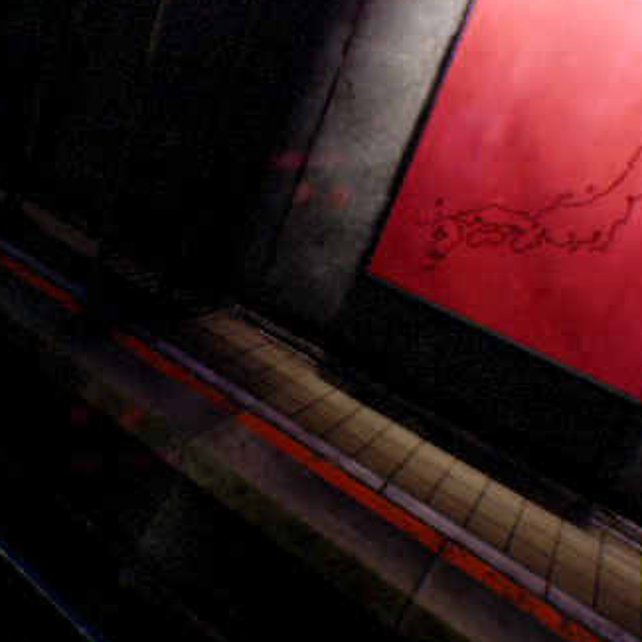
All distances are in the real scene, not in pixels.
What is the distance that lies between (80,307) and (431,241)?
3.69 metres

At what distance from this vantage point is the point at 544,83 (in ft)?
18.3

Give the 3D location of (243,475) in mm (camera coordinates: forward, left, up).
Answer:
(5000, 639, -1201)

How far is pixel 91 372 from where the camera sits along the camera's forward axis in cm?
552

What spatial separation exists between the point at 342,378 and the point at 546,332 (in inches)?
91.4

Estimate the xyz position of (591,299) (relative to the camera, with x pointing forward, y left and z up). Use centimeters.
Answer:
(575, -223, 20)

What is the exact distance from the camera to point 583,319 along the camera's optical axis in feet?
19.0

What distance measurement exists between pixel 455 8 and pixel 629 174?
2413mm

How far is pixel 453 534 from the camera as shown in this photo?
540 centimetres

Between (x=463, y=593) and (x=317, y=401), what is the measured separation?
93.0 inches

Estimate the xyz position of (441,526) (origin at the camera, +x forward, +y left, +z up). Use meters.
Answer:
(5.43, -0.92, -1.65)

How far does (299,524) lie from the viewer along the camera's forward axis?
4.84 m

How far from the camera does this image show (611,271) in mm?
5649

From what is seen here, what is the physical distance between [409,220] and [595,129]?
5.54ft

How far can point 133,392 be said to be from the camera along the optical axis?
5439mm

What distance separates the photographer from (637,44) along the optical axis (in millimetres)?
5286

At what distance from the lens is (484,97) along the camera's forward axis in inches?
228
